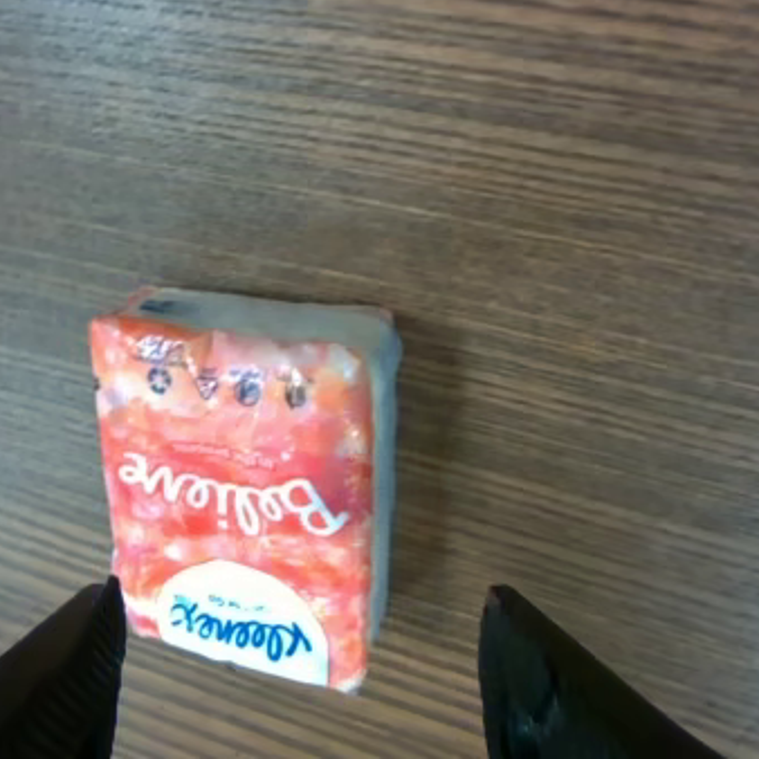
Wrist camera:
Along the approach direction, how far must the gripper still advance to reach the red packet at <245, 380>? About 0.037 m, forward only.
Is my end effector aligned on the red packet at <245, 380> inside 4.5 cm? yes
